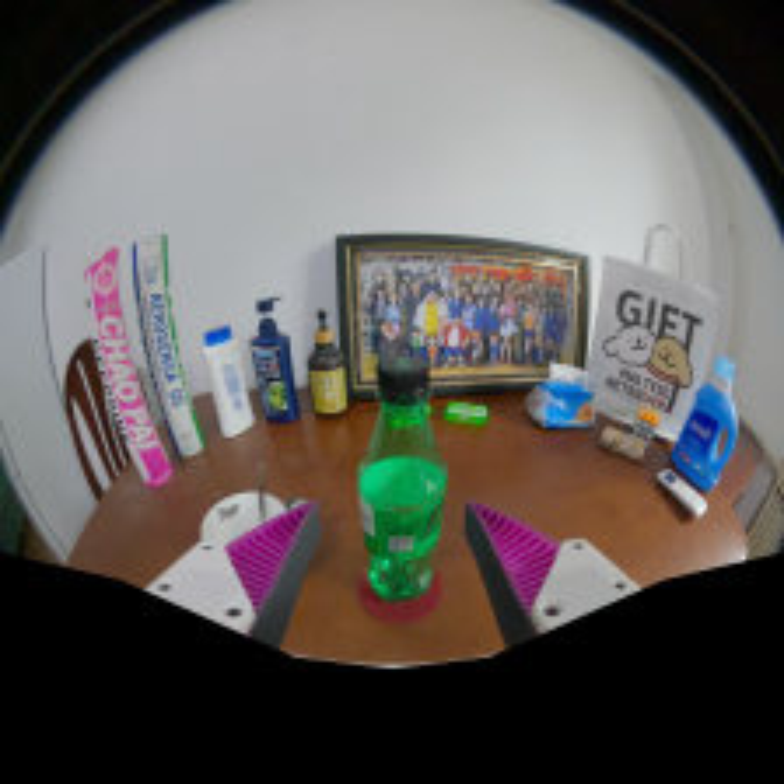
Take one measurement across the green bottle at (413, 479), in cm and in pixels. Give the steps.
Actual span ≈ 5.8 cm
Endpoints: (358, 479), (446, 479)
Apparent span = 446 - 358 = 88 px
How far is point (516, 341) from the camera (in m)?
0.672
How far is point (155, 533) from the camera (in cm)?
30.0
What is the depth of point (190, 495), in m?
0.386
